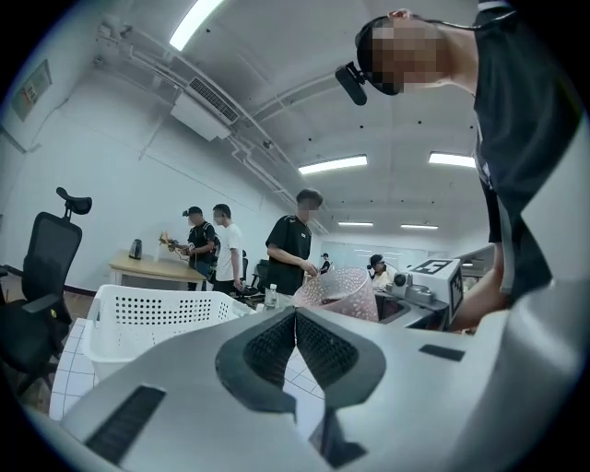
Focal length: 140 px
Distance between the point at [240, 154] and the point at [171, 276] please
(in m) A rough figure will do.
about 2.5m
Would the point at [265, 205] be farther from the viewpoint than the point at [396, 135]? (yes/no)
yes
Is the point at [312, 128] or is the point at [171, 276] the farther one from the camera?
the point at [312, 128]
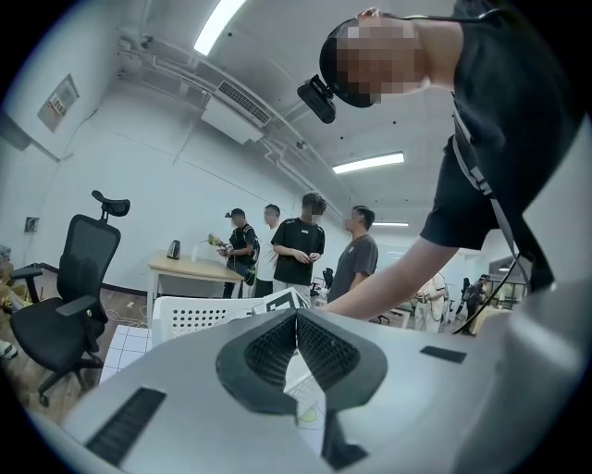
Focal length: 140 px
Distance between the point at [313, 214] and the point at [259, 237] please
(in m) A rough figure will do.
about 1.7m
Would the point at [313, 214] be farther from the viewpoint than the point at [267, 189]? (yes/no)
no
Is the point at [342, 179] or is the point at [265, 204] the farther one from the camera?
the point at [342, 179]
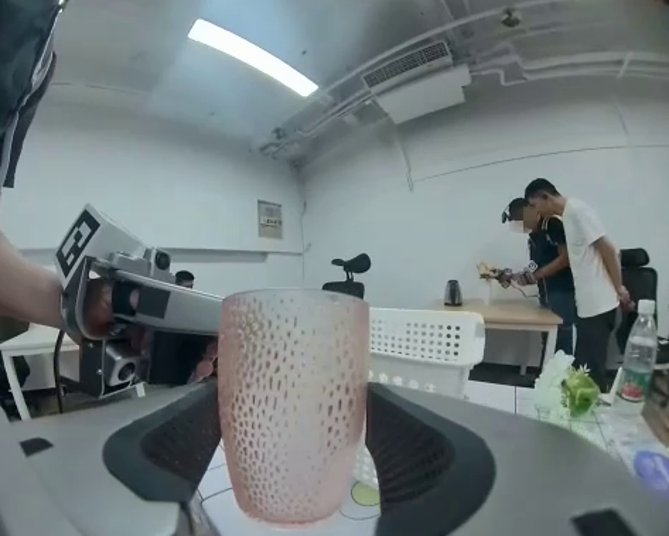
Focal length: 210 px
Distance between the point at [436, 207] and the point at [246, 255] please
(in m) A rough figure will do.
about 2.5m
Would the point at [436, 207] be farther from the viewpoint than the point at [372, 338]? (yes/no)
yes
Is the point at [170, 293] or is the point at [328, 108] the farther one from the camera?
the point at [328, 108]
